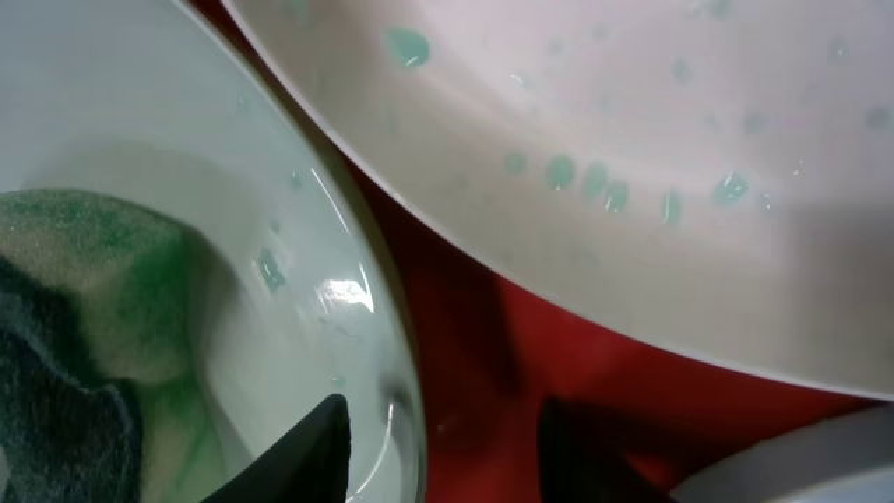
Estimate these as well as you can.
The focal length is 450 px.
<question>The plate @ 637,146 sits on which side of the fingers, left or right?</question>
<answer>That's right.</answer>
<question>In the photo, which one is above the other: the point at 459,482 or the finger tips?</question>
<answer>In the photo, the finger tips are above the point at 459,482.</answer>
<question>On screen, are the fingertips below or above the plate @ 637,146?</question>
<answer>The fingertips appear below the plate @ 637,146 in the frame.</answer>
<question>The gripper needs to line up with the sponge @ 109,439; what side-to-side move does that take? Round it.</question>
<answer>0.07 m left to line up with the sponge @ 109,439.</answer>
